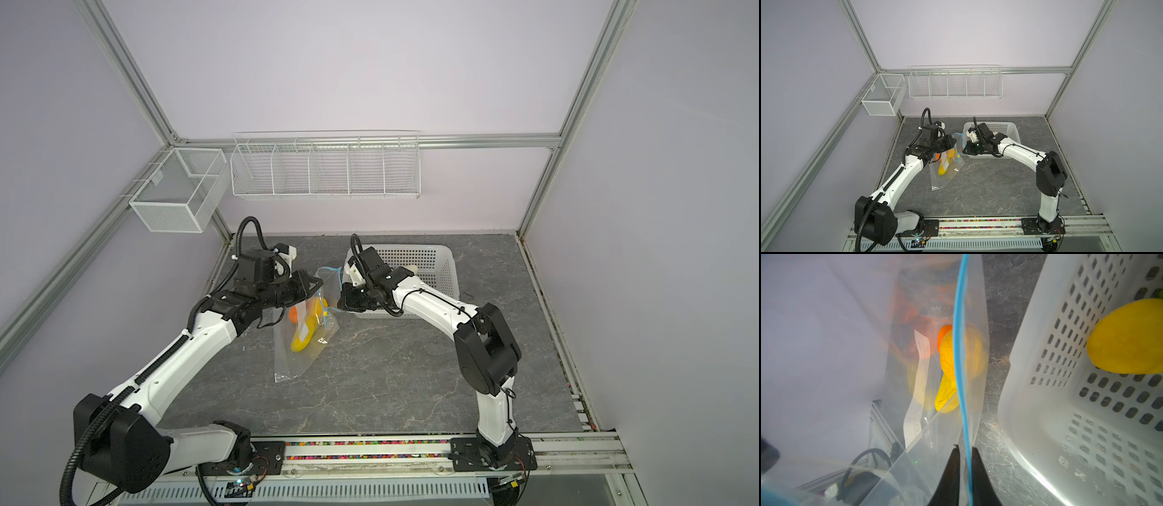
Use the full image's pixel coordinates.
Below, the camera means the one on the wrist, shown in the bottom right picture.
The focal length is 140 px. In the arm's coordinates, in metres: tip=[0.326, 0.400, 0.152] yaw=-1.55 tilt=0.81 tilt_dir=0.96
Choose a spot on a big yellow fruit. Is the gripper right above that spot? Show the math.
Big yellow fruit: pixel (1128, 339)
Where the gripper would land: (1026, 411)
Offset right in the picture ≈ 0.087 m
Offset up in the picture ≈ 0.074 m
Picture right, in the arm's axes = (cos(yaw), sin(yaw)) = (cos(-1.55), sin(-1.55)) = (0.021, -1.000)
Picture up, in the arm's axes = (-sin(yaw), cos(yaw)) = (1.000, 0.021)
Move = offset right * picture right + offset up * picture up = 0.087 * (0.021, -1.000) + 0.074 * (1.000, 0.021) = (0.076, -0.085) m
Target = tip + move = (0.326, 0.400) + (0.076, -0.085) = (0.402, 0.315) m
Length of the move = sqrt(0.076^2 + (-0.085)^2) = 0.114 m
Lined up (within 0.02 m)? 0.114 >= 0.02, so no
